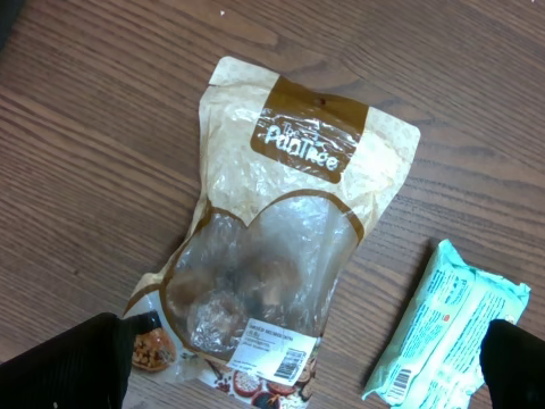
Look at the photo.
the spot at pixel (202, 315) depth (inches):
9.1
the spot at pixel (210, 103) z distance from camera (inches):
9.8
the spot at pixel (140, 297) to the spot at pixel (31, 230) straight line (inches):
4.0
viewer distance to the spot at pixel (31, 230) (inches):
10.8
